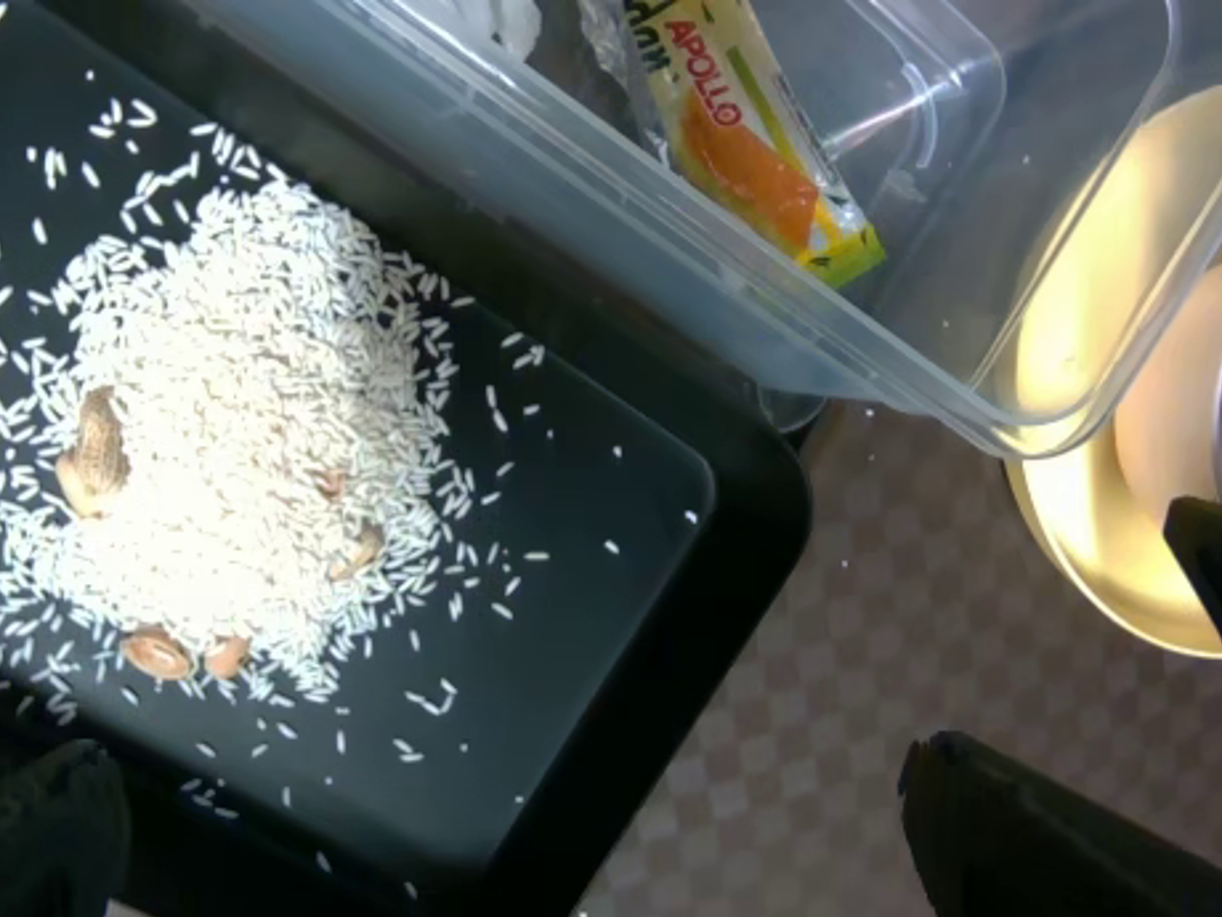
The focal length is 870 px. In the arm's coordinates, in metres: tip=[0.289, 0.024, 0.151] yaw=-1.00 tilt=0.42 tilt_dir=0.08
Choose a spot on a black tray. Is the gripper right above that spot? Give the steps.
Black tray: pixel (569, 721)
Going straight down, the gripper lands at: (392, 549)
Gap right in the picture ≈ 0.055 m
Gap up in the picture ≈ -0.055 m
Picture right, in the arm's axes = (cos(yaw), sin(yaw)) = (cos(-1.00), sin(-1.00)) = (0.540, -0.841)
Picture up, in the arm's axes = (-sin(yaw), cos(yaw)) = (0.841, 0.540)
Move = gap right × picture right + gap up × picture up = 0.055 × (0.540, -0.841) + (-0.055) × (0.841, 0.540) = (-0.017, -0.076) m
Target = tip + move = (0.289, 0.024) + (-0.017, -0.076) = (0.272, -0.052) m
Distance to move = √((-0.017)² + (-0.076)²) = 0.078 m
Lined up (within 0.02 m)? 0.078 ≥ 0.02, so no
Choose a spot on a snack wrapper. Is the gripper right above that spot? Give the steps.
Snack wrapper: pixel (747, 155)
Going straight down, the gripper lands at: (392, 549)
Gap right in the picture ≈ 0.098 m
Gap up in the picture ≈ 0.112 m
Picture right, in the arm's axes = (cos(yaw), sin(yaw)) = (cos(-1.00), sin(-1.00)) = (0.540, -0.841)
Picture up, in the arm's axes = (-sin(yaw), cos(yaw)) = (0.841, 0.540)
Move = gap right × picture right + gap up × picture up = 0.098 × (0.540, -0.841) + 0.112 × (0.841, 0.540) = (0.147, -0.022) m
Target = tip + move = (0.289, 0.024) + (0.147, -0.022) = (0.436, 0.002) m
Distance to move = √(0.147² + (-0.022)²) = 0.149 m
Lined up (within 0.02 m)? 0.149 ≥ 0.02, so no
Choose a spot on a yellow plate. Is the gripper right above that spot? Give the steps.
Yellow plate: pixel (1101, 540)
Going straight down, the gripper lands at: (392, 549)
Gap right in the picture ≈ 0.236 m
Gap up in the picture ≈ -0.002 m
Picture right, in the arm's axes = (cos(yaw), sin(yaw)) = (cos(-1.00), sin(-1.00)) = (0.540, -0.841)
Picture up, in the arm's axes = (-sin(yaw), cos(yaw)) = (0.841, 0.540)
Move = gap right × picture right + gap up × picture up = 0.236 × (0.540, -0.841) + (-0.002) × (0.841, 0.540) = (0.126, -0.200) m
Target = tip + move = (0.289, 0.024) + (0.126, -0.200) = (0.415, -0.176) m
Distance to move = √(0.126² + (-0.200)²) = 0.236 m
Lined up (within 0.02 m)? 0.236 ≥ 0.02, so no
